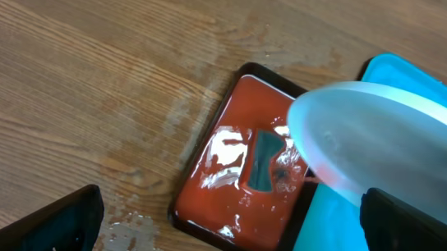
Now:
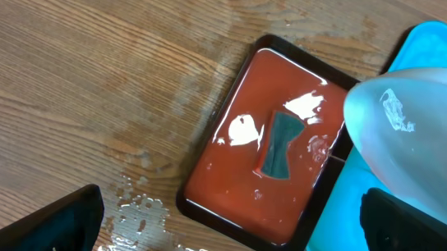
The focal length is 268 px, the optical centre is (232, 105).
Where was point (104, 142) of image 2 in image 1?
[98, 161]
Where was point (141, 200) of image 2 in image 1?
[132, 218]
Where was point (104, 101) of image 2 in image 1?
[100, 122]
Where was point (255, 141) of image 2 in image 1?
[241, 157]
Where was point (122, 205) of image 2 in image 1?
[113, 223]
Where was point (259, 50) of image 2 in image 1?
[242, 76]
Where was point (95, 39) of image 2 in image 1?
[94, 66]
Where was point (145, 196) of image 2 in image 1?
[136, 213]
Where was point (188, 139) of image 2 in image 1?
[179, 156]
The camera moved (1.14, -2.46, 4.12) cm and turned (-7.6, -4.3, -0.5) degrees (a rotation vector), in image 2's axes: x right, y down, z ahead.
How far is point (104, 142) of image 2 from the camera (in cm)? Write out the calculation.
Match in image 1: (98, 161)
Lens distortion: small
With the camera's turn undone = (98, 161) rotated by (7.6, 4.3, 0.5) degrees = (124, 122)
Parallax in x = 124 − 104 = 20 px
Pixels from centre = 124 − 232 = -108 px
Depth = (focal length × move right − pixels from centre × move ahead) / parallax = (268 × 1.14 − (-108) × 4.12) / 20 = (305.52 − (-444.96)) / 20 = 750.48 / 20 = 37.5 cm
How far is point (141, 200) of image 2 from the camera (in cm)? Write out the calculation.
Match in image 1: (132, 218)
Lens distortion: small
With the camera's turn undone = (132, 218) rotated by (7.6, 4.3, 0.5) degrees = (157, 175)
Parallax in y = 175 − 200 = -25 px
Pixels from centre = 175 − 105 = 70 px
Depth = (focal length × move down − pixels from centre × move ahead) / parallax = (268 × (-2.46) − 70 × 4.12) / (-25) = (-659.28 − 288.4) / (-25) = -947.68 / (-25) = 37.9 cm
